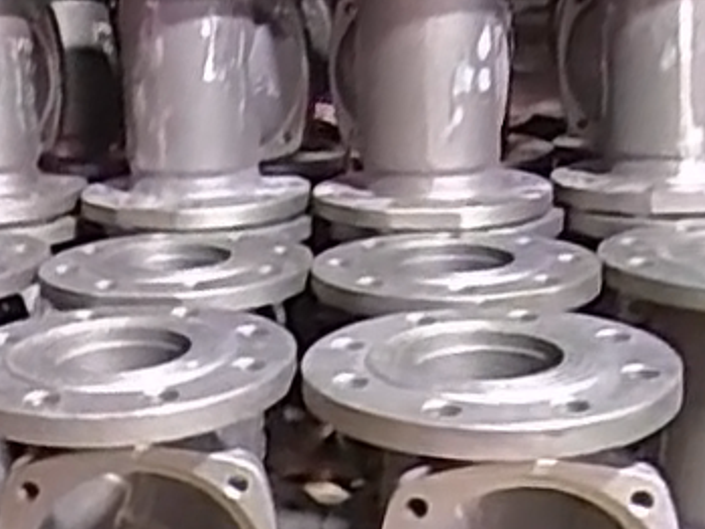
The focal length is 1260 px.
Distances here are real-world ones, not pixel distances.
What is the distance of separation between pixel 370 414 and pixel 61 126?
0.642m

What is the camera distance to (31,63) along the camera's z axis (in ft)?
3.387

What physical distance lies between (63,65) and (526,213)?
0.445 m

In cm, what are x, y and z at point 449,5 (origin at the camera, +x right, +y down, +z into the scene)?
(7.0, -19.2, 92.8)

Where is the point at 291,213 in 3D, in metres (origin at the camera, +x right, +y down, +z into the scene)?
(-0.050, -0.042, 1.018)

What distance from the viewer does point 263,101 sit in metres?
1.023

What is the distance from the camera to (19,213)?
1.034m

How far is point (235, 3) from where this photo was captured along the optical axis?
951 millimetres

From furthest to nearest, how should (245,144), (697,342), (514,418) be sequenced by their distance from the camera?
(245,144) → (697,342) → (514,418)

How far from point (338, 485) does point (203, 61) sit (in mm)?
378

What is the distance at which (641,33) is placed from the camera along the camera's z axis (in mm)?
1018

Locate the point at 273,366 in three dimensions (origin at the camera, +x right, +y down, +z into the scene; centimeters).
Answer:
(-4.3, 5.5, 67.9)

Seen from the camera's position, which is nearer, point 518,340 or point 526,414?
point 526,414

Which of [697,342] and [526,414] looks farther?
[697,342]

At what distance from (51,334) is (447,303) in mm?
238

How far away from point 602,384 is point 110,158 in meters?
0.676

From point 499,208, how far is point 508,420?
41.3cm

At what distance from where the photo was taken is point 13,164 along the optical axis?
1.035 meters

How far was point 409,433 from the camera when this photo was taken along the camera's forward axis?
0.592m

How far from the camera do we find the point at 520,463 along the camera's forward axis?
606 mm

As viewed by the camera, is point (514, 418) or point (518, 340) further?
point (518, 340)

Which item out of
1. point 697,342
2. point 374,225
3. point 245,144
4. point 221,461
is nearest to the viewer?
point 221,461

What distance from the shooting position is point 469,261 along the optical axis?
34.18 inches
